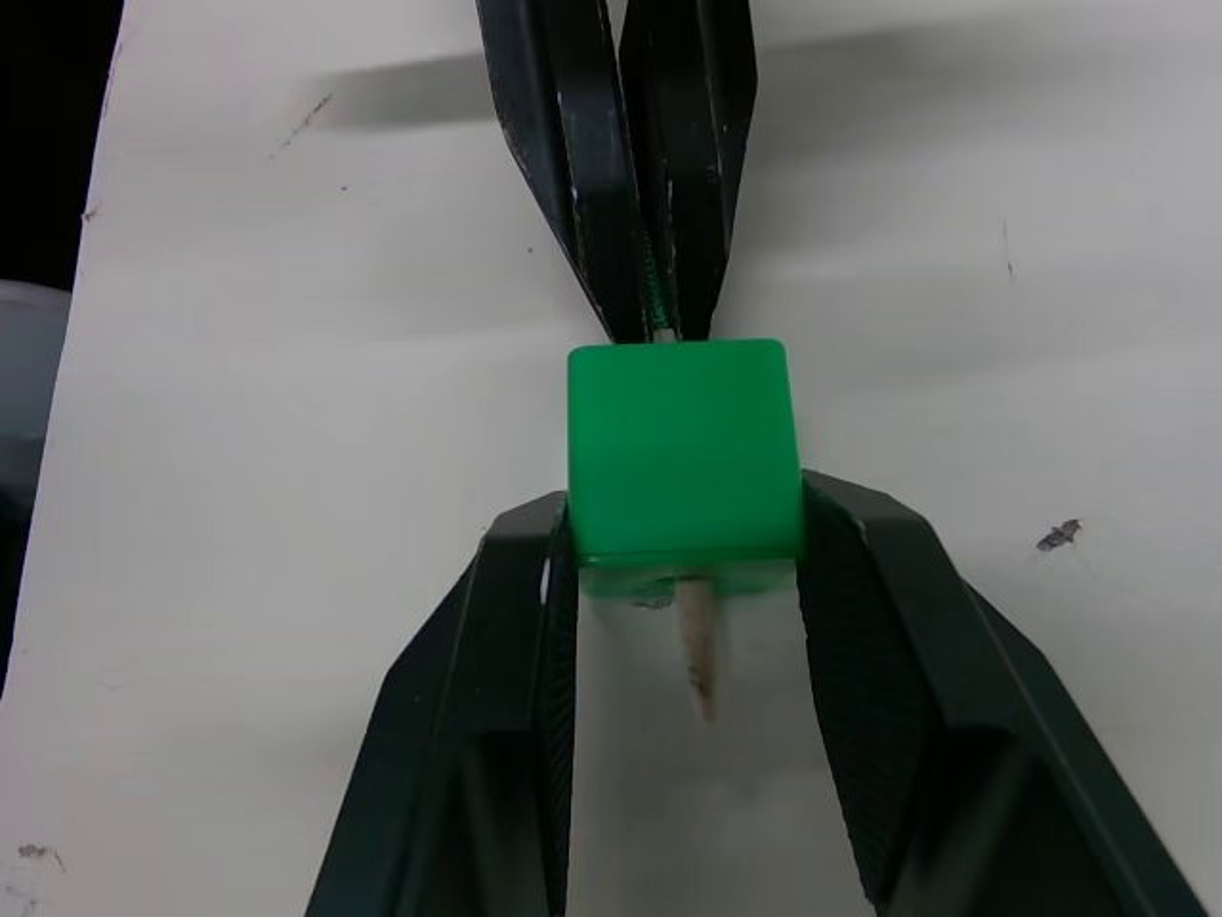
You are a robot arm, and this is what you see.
Q: will need to grip the dark green plastic cube, how wide is it
Tell me briefly.
A: Approximately 0.026 meters.
Q: From where this photo was taken, how far away is the dark green plastic cube? Tell me briefly.
A: I'd estimate 0.086 meters.
